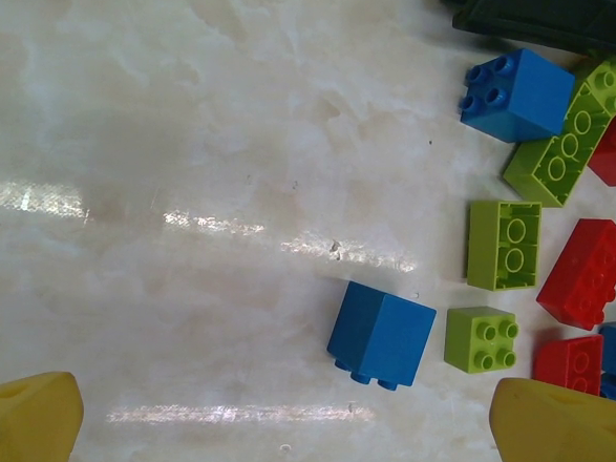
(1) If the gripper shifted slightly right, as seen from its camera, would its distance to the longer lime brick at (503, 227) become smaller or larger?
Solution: smaller
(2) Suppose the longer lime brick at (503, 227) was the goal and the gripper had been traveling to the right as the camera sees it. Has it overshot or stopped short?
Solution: stopped short
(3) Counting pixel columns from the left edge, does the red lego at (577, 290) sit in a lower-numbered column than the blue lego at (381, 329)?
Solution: no
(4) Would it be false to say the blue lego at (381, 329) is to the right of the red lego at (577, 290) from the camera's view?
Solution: yes
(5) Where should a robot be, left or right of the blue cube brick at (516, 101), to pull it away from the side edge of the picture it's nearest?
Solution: left
